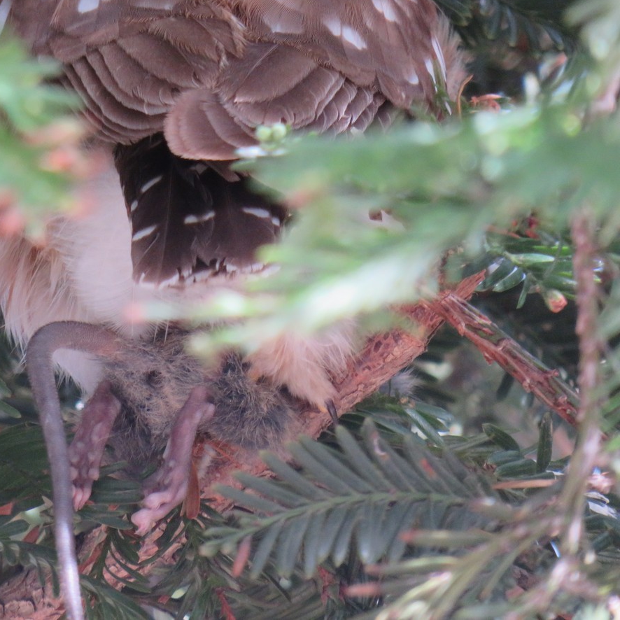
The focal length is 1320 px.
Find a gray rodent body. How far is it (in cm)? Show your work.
Pixel: (170, 388)
Edge pixels: (104, 379), (296, 416)
Apparent span = √((296 - 104)² + (416 - 379)²) = 196 px
Real span ≈ 3.7 cm
Depth = focal length × real span / apparent span = 1320 × 3.7 / 196 = 24.9 cm
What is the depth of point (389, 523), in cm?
19.5
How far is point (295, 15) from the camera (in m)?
0.221
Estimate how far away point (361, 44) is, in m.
0.228
